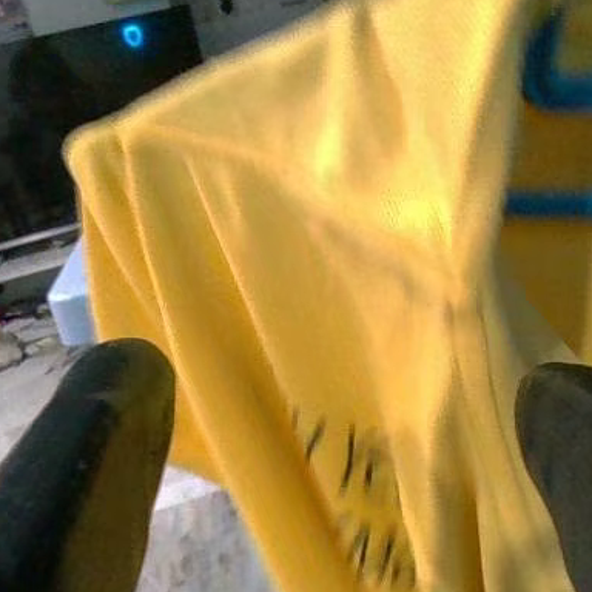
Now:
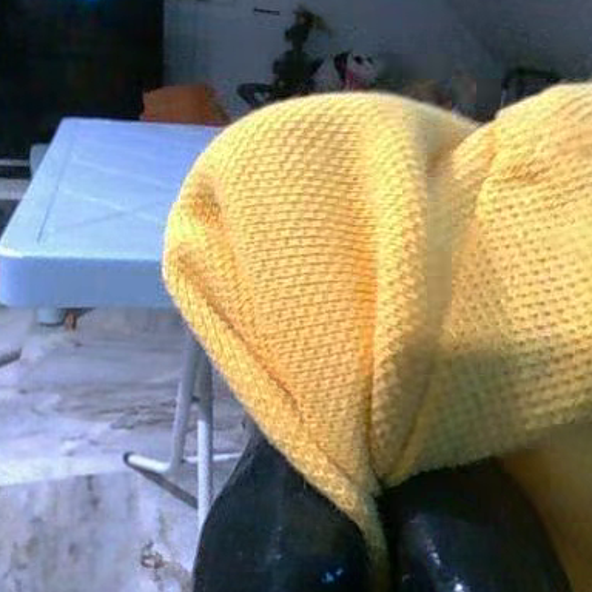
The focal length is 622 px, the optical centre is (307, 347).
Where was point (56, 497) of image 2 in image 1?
[198, 514]
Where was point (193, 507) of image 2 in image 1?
hidden
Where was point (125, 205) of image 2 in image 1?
hidden
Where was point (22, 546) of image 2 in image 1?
[178, 565]
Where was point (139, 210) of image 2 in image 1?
hidden
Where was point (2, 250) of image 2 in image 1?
[53, 296]
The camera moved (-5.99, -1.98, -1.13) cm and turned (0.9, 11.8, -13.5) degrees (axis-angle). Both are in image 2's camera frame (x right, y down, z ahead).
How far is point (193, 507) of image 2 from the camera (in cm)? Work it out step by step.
In image 1: hidden, so can't triangulate
Estimated depth ≈ 119.3 cm
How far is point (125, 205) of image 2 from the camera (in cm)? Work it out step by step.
In image 1: hidden, so can't triangulate
Estimated depth ≈ 61.4 cm
